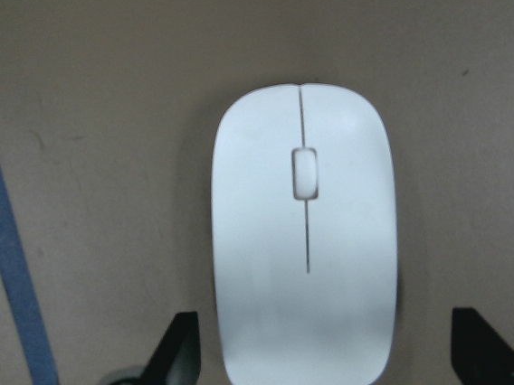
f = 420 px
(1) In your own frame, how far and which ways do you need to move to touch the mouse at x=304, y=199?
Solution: Left: 0.7cm, up: 4.9cm and back: 1.5cm.
